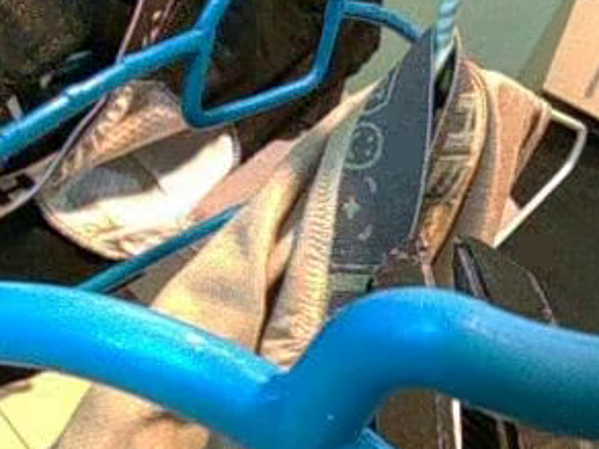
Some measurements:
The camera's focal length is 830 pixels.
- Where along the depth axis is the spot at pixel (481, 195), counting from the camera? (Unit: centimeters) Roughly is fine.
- 19 cm, roughly.
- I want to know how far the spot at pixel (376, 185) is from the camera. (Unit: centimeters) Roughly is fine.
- Estimated at 18 cm.
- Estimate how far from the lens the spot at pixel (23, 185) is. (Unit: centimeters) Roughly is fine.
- Around 30 cm.
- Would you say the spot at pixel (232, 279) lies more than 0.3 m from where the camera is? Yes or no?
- No
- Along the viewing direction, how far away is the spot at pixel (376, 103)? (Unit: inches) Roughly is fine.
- It's about 7 in away.
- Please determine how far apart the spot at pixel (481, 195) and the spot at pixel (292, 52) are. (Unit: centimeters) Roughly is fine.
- Approximately 20 cm.
